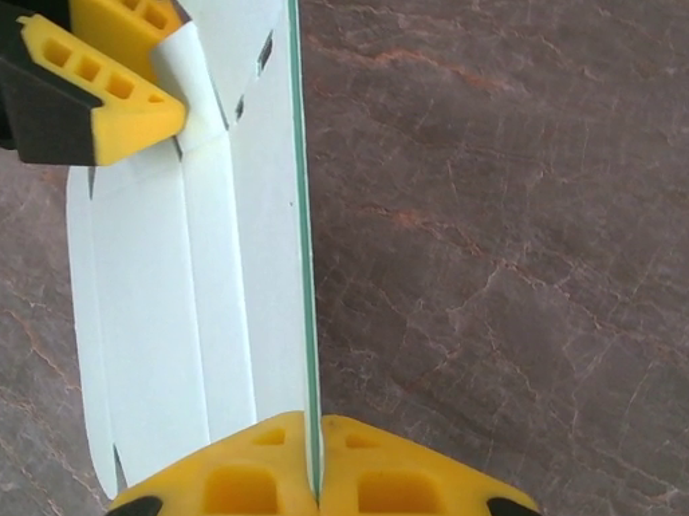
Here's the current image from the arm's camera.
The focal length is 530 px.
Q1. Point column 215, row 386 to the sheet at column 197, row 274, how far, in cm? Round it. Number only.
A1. 5

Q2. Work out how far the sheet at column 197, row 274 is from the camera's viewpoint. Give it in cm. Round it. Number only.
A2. 22

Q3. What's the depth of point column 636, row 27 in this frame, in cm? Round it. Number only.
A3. 32

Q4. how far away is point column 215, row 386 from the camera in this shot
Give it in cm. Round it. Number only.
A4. 21

